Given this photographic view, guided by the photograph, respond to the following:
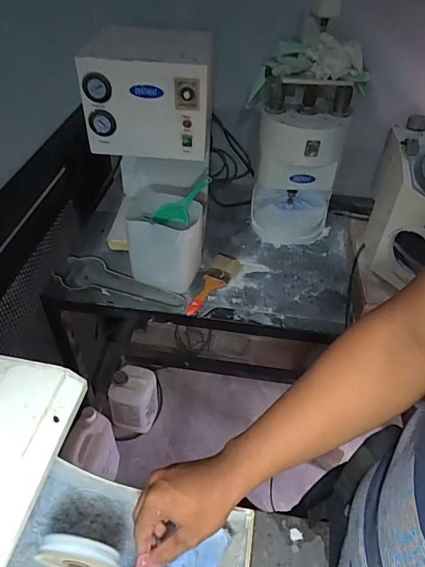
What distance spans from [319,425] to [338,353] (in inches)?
3.08

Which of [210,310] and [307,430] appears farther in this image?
[210,310]

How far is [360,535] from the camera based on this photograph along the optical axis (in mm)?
387

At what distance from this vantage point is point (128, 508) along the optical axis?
591 millimetres

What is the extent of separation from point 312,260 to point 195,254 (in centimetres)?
33.2

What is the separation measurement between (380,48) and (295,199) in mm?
387

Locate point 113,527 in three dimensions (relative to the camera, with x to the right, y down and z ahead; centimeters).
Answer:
(-13.5, 33.1, 55.8)

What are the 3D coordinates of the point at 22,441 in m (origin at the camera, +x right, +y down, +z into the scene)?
(-0.152, 0.126, 0.330)

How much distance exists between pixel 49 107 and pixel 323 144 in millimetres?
635

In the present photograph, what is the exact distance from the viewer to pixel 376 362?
41.0 centimetres

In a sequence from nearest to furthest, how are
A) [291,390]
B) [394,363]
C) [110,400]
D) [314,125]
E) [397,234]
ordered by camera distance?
1. [394,363]
2. [291,390]
3. [397,234]
4. [314,125]
5. [110,400]

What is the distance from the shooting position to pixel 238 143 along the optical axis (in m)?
1.165

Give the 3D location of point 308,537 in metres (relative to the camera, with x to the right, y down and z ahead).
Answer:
(0.134, 0.357, 0.579)

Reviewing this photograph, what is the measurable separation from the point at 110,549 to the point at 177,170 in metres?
0.844

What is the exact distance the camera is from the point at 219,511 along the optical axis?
42.9 centimetres

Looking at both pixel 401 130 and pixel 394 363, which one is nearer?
pixel 394 363

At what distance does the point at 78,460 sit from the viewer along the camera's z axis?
110.7 centimetres

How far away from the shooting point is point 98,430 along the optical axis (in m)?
1.160

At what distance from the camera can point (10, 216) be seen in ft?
3.697

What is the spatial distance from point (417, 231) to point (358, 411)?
468 mm

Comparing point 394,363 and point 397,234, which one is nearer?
point 394,363

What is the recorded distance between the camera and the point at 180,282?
89.4cm

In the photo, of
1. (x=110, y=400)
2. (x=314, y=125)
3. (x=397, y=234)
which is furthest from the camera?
(x=110, y=400)
